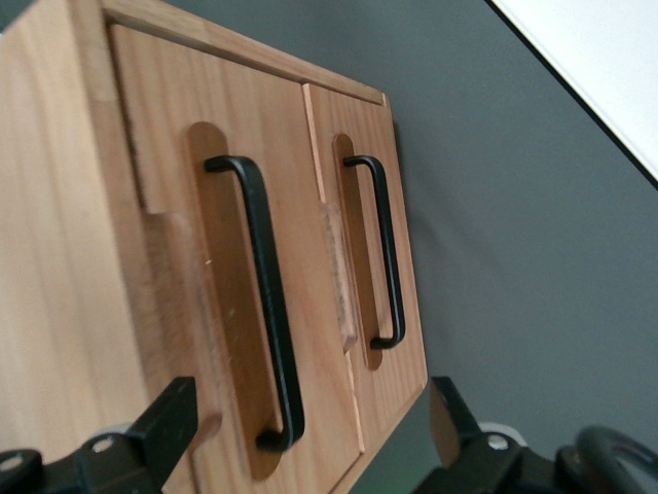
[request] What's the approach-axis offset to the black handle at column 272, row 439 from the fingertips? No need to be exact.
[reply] ~6cm
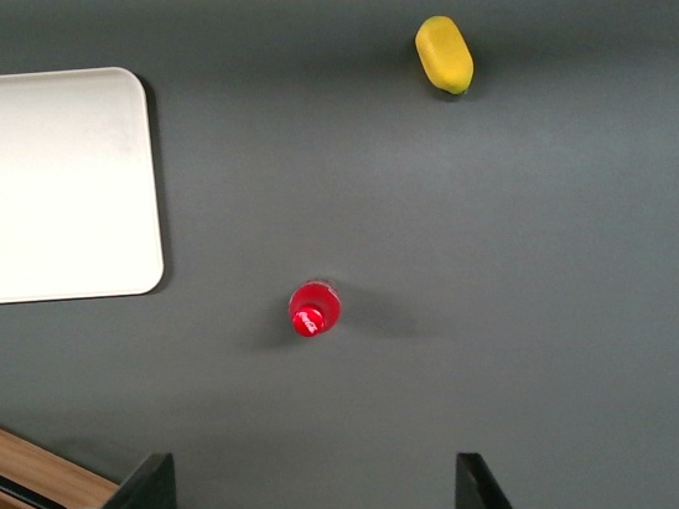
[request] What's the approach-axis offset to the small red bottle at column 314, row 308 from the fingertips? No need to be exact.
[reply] ~34cm
